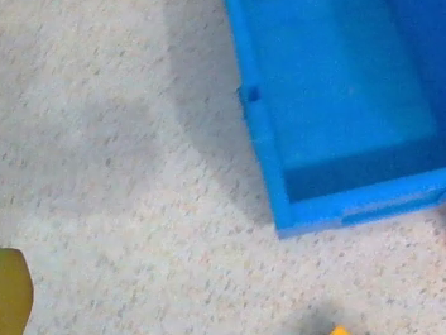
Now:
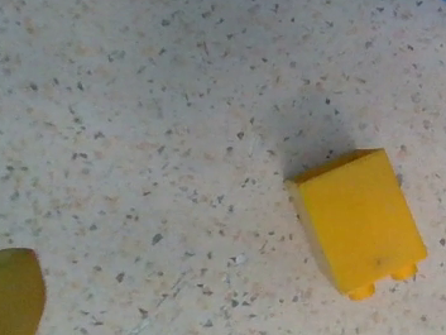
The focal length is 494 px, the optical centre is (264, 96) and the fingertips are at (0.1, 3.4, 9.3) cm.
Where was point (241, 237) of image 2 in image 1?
out of view
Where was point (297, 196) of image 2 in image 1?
out of view
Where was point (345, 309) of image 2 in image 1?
out of view
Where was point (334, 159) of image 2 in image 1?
out of view
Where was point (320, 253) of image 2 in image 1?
out of view
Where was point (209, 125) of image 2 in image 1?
out of view
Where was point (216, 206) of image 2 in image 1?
out of view
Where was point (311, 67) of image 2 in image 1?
[293, 291]
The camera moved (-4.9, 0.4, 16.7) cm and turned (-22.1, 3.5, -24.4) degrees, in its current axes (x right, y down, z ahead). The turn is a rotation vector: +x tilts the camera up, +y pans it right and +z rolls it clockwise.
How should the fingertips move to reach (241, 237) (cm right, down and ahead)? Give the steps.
Same point in image 1: out of view, so can't triangulate
Depth by eye: about 18.5 cm
Right of the camera = (x - centre x) * depth / focal length = (241 - 264) * 18.5 / 494 = -0.9 cm
Down from the camera = (y - centre y) * depth / focal length = (237 - 96) * 18.5 / 494 = 5.3 cm
From the fingertips = (right, down, depth) - fingertips = (-0.9, 5.3, 18.5) - (0.1, 3.4, 9.3) = (-1.0, 1.9, 9.2) cm
Is that point where the fingertips would close? no
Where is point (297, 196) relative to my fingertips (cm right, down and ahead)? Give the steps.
Same point in image 1: out of view, so can't triangulate
Depth by eye: about 17.0 cm
Right of the camera = (x - centre x) * depth / focal length = (297 - 264) * 17.0 / 494 = 1.1 cm
Down from the camera = (y - centre y) * depth / focal length = (196 - 96) * 17.0 / 494 = 3.4 cm
From the fingertips = (right, down, depth) - fingertips = (1.1, 3.4, 17.0) - (0.1, 3.4, 9.3) = (1.0, 0.0, 7.7) cm
Is that point where the fingertips would close? no
